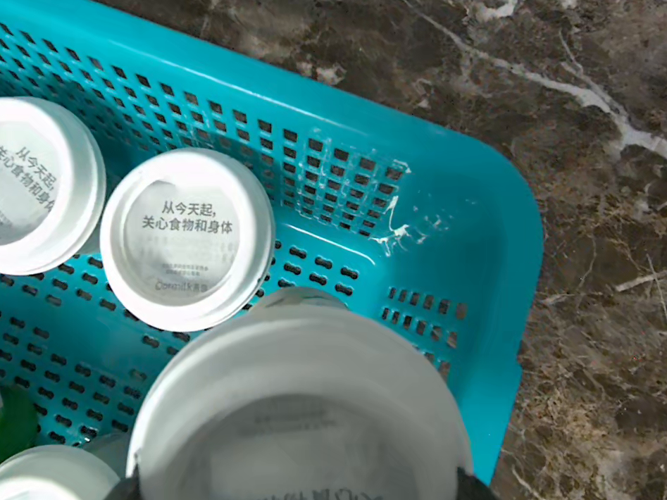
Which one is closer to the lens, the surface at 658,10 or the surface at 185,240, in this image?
surface at 185,240
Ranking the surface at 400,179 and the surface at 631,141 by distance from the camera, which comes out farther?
surface at 631,141
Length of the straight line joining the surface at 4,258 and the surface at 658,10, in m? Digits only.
0.365
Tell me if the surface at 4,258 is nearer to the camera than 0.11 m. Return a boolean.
false
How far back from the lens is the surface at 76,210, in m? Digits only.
0.188
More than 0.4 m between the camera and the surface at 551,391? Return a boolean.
false
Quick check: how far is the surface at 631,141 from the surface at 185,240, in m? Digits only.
0.251
